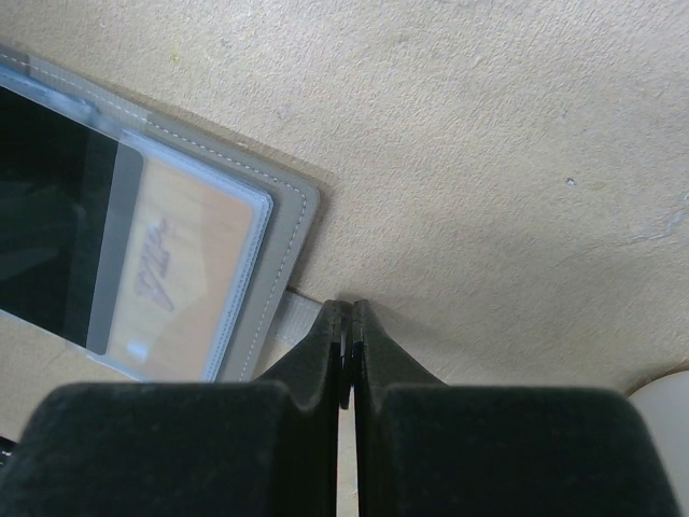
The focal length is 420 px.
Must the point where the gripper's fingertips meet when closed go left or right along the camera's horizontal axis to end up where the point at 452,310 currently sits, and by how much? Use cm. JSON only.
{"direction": "right", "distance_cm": 3.6}

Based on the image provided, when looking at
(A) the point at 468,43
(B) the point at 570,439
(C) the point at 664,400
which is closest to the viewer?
(B) the point at 570,439

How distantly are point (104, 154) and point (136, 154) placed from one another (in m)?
0.01

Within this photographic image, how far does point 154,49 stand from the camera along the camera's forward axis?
0.13 metres

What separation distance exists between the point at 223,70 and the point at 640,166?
125 mm

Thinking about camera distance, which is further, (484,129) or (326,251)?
(326,251)

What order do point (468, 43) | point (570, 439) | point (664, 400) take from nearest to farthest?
1. point (570, 439)
2. point (468, 43)
3. point (664, 400)

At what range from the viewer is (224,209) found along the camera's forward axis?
0.14 metres

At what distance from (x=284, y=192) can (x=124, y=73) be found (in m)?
0.06

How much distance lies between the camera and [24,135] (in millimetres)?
134

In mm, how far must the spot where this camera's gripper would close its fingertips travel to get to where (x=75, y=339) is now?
110

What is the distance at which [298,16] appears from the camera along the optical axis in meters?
0.12

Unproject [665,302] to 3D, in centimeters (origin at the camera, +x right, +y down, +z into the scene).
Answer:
(10.2, 1.2, 13.5)

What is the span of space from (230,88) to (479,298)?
105mm

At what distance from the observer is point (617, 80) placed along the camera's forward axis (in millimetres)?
112

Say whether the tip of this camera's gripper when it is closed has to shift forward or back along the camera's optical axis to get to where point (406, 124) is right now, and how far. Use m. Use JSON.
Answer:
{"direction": "back", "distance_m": 0.025}

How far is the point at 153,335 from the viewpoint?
159mm

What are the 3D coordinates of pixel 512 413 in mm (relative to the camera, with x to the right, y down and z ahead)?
(13, 12, 33)

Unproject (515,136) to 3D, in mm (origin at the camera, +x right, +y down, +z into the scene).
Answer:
(47, -37, 122)

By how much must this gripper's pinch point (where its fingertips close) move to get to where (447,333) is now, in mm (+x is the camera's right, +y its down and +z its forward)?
(35, 9, 2)

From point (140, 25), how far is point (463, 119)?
99 millimetres

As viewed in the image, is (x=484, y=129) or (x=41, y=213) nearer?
(x=484, y=129)

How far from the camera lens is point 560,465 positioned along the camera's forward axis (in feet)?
0.10

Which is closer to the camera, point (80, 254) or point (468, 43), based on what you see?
point (468, 43)

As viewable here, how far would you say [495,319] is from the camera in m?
0.15

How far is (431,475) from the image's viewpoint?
30 millimetres

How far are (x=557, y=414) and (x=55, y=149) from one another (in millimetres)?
158
